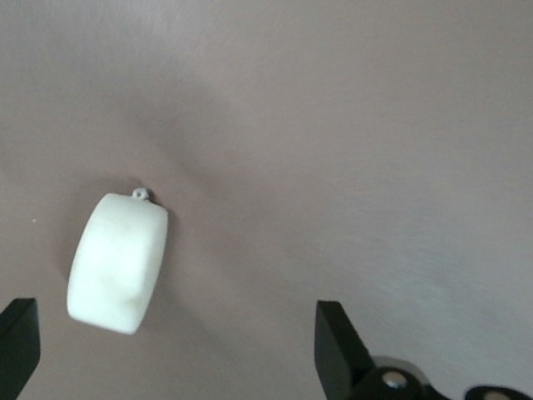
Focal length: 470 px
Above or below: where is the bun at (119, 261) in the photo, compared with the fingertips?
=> In the photo, the bun at (119, 261) is above the fingertips.
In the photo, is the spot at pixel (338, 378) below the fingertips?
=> Yes.
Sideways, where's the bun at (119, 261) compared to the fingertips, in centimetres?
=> 2.7 centimetres left to line up with the bun at (119, 261).
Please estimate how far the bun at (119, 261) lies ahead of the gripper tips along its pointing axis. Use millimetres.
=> Looks like 39 millimetres.
